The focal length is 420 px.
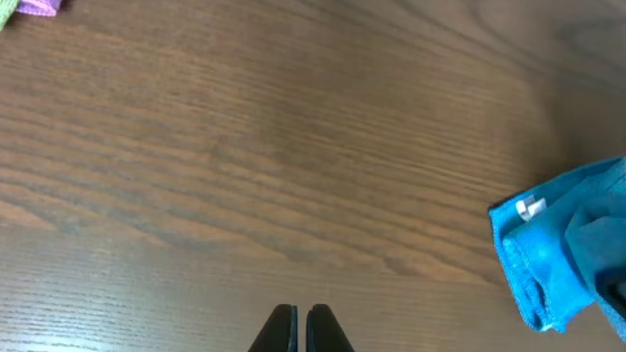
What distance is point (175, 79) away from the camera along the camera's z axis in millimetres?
303

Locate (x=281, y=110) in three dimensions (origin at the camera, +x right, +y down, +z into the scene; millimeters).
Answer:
(-25, -50, 324)

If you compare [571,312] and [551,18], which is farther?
[551,18]

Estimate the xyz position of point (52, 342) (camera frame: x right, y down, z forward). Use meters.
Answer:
(-0.171, 0.109, 0.267)

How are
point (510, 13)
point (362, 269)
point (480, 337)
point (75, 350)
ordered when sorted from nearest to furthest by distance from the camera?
1. point (75, 350)
2. point (362, 269)
3. point (480, 337)
4. point (510, 13)

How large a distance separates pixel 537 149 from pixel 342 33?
21.1cm

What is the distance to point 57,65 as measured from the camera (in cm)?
28.1

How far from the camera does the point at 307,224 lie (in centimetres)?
32.3

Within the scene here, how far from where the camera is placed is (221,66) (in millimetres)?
313

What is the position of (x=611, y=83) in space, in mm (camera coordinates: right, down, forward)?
(297, -92, 424)

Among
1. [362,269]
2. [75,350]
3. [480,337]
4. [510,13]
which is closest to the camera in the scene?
[75,350]

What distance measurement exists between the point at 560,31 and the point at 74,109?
17.08 inches

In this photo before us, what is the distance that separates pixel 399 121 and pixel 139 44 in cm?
21.0

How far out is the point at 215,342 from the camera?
0.972 feet

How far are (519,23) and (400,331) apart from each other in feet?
0.98

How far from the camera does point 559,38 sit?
410 mm

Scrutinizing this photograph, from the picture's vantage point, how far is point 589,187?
0.34 m

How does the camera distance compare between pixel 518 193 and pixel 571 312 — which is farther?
pixel 518 193

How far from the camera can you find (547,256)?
33.1 centimetres

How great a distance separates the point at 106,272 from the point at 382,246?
20.4 centimetres

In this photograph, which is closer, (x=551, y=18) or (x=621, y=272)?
(x=621, y=272)

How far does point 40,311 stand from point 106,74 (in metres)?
0.17

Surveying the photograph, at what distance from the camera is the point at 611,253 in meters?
0.29
